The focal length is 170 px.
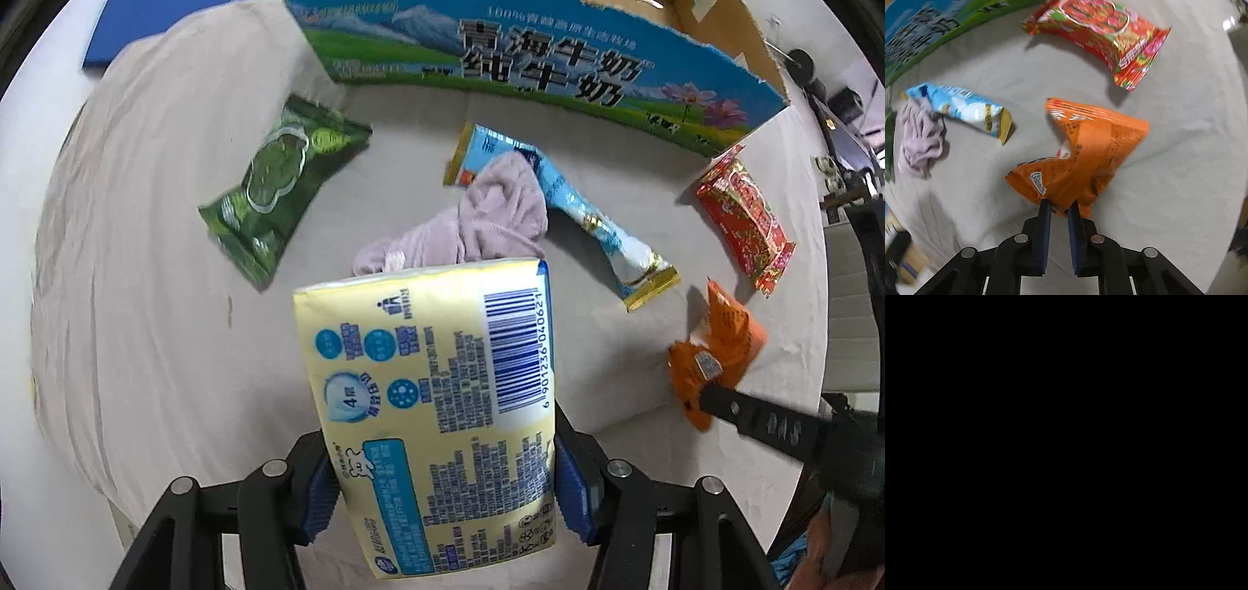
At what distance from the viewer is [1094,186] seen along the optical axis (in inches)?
4.13

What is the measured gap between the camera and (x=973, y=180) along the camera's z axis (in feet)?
0.457

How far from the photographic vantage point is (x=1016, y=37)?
0.394 ft

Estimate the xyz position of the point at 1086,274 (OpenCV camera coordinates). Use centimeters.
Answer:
(0.9, 5.5, 6.0)

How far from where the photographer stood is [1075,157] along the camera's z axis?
0.091 meters

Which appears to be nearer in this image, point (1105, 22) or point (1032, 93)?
point (1105, 22)

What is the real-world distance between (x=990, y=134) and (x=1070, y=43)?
3.79 inches

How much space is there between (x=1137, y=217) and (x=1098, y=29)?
0.146m

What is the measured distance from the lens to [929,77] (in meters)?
0.133

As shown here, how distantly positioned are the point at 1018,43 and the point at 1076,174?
0.113m

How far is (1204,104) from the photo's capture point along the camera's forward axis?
4.36 inches

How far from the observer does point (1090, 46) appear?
110 mm

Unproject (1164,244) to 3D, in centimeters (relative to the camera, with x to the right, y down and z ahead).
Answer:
(9.7, 9.3, 12.9)

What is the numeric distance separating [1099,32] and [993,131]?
0.107m

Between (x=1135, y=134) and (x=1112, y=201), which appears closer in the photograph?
(x=1135, y=134)

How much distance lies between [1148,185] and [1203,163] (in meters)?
0.059

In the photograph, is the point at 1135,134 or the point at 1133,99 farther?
the point at 1133,99

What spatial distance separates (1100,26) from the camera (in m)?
0.092

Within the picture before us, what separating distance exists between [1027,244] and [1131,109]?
0.359ft

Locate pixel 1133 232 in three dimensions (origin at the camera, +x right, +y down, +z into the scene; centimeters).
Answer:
(5.9, 7.4, 13.0)

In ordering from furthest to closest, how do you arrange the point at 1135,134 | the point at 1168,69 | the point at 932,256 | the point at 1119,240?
the point at 932,256 → the point at 1119,240 → the point at 1168,69 → the point at 1135,134

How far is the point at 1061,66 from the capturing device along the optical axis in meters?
0.120

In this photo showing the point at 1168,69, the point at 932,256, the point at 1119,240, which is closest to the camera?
the point at 1168,69
